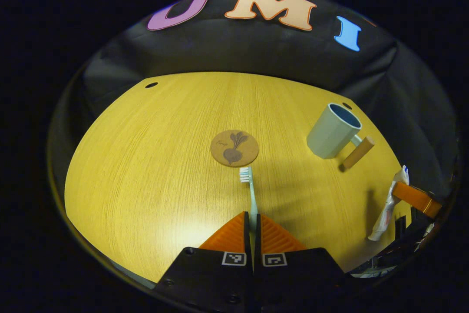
Q: What's the actual width across the cork coaster located at <234, 146> (centimetres)? Roughly is fine. Leave out the unit.
A: 8
Q: How far does the toothbrush located at <246, 171> sit from the cup located at <338, 125> (centimetres)? Roughly is fine. Leave out the unit.
A: 16
